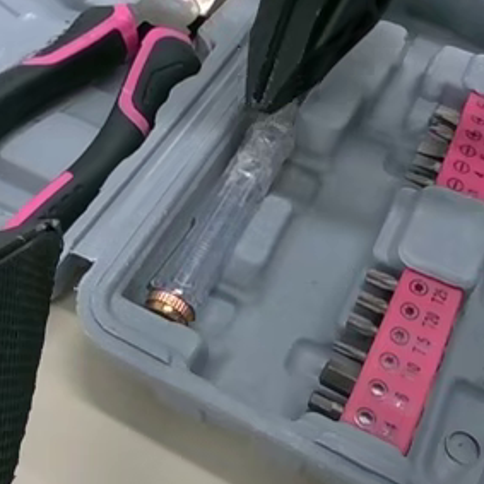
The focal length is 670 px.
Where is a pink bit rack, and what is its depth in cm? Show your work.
Position in the image: (418, 339)
Opposite edges: (370, 346), (436, 373)
Apparent size = sqrt((436 - 370)**2 + (373 - 346)**2) = 71 px
Real size ~ 1.6 cm
Depth = focal length * real size / apparent size = 670 * 1.6 / 71 = 15.1 cm
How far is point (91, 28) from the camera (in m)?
0.224
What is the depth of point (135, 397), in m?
0.167
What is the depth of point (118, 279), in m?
0.165
